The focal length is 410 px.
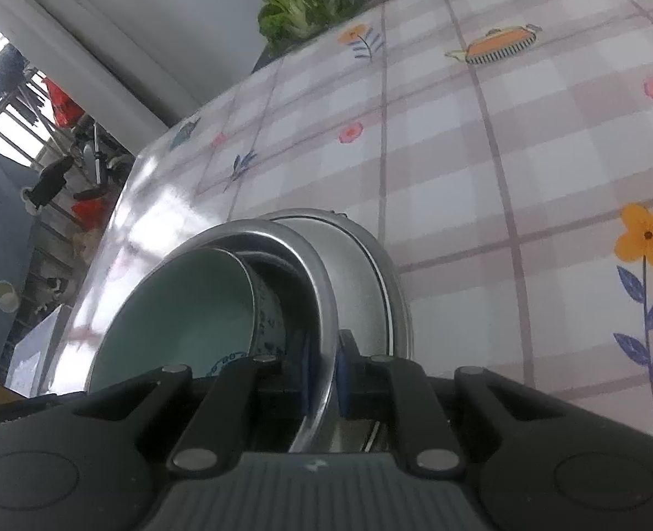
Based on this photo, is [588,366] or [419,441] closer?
[419,441]

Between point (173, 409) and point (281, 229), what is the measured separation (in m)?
0.109

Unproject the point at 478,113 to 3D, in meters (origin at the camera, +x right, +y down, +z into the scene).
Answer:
(0.101, -0.100, 0.252)

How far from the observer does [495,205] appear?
0.213 meters

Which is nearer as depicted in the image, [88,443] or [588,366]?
[88,443]

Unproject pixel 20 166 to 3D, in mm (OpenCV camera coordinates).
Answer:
(-2048, -643, 2193)

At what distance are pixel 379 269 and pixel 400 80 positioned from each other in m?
0.227

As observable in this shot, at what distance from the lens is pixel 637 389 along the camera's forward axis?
0.421ft

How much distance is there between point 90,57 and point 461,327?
6.109 ft

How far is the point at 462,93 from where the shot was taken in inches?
10.63

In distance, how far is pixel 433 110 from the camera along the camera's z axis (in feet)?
0.915

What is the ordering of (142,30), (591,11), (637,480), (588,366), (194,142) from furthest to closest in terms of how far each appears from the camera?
(142,30), (194,142), (591,11), (588,366), (637,480)

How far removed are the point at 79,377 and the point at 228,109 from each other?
380 mm

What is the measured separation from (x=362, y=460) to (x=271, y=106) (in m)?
0.432

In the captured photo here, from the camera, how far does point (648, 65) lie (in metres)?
0.182

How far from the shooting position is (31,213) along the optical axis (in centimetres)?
224.4

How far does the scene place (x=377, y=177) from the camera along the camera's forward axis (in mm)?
279

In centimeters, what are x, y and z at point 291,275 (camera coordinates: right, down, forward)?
(-1.4, 0.4, 16.7)

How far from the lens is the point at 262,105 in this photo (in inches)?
17.84

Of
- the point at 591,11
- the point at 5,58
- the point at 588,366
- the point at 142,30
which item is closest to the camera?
the point at 588,366

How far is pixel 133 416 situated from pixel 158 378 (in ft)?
0.066

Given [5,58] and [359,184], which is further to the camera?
[5,58]

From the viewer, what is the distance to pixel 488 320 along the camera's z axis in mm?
185
